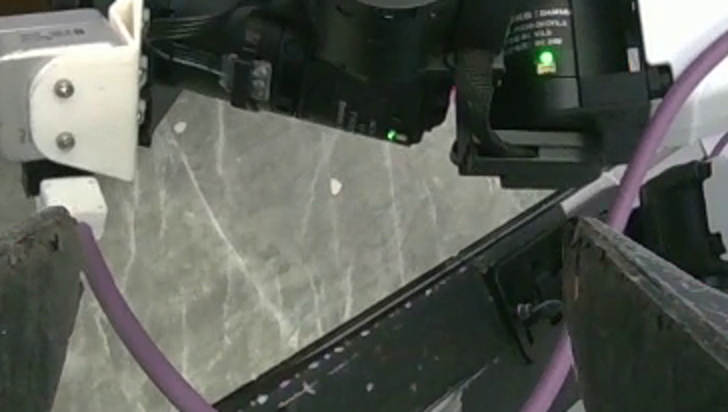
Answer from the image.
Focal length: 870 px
farther from camera (the spot at (385, 11) vs the spot at (553, 21)) = spot at (553, 21)
the spot at (423, 209) depth value (millimeters) = 564
the spot at (89, 129) camera distance (millimeters) = 270
